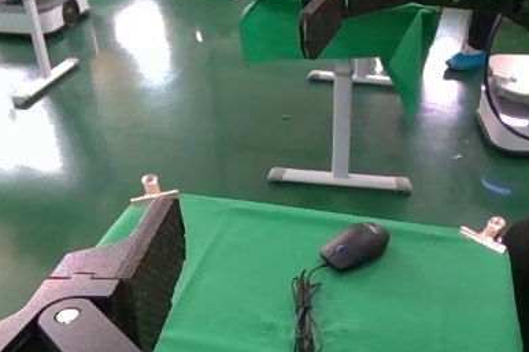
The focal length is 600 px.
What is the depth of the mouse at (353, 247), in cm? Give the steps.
True size ≈ 9.6 cm
Opposite edges: (326, 261), (386, 231)
Apparent size = √((386 - 326)² + (261 - 231)²) = 67 px
Depth = focal length · true size / apparent size = 600 · 9.6 / 67 = 86.0 cm
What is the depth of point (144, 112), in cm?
264.9
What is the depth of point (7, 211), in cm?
201.7
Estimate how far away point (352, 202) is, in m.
2.129
